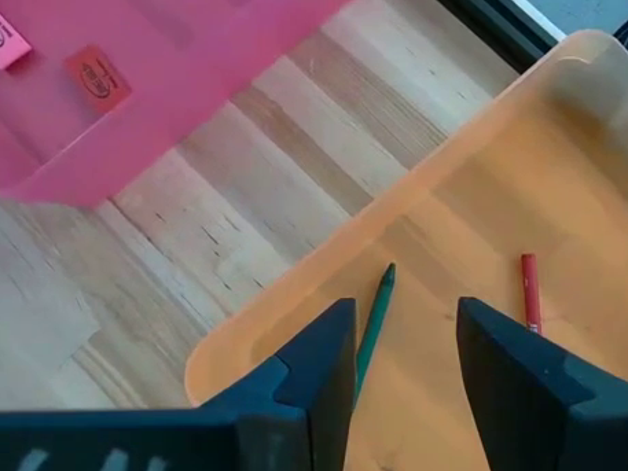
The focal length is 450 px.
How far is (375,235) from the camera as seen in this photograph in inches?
10.12

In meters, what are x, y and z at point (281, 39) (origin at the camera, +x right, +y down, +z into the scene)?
(-0.018, -0.113, 0.262)

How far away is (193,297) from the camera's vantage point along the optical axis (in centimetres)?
25.6

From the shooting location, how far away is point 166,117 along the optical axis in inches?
9.50

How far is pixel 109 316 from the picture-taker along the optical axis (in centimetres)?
25.7

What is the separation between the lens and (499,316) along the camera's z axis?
0.296 ft

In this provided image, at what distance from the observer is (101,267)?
10.34 inches

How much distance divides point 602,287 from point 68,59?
0.341 metres

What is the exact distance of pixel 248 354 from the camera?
0.249 metres

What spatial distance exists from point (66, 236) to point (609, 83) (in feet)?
1.007

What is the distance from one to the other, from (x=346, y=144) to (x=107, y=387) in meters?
0.188

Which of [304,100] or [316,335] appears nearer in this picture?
[316,335]

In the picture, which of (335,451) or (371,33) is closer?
(335,451)

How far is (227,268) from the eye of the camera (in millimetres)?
258

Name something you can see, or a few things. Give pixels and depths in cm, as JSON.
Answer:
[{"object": "red eraser", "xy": [98, 77], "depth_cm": 27.6}, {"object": "red crayon", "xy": [528, 291], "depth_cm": 24.3}, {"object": "green crayon", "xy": [373, 320], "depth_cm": 24.6}]

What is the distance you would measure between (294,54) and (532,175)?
164 millimetres

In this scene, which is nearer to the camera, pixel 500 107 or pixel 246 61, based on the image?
pixel 500 107

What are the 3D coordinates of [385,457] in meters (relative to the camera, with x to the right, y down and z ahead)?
(0.038, 0.119, 0.234)
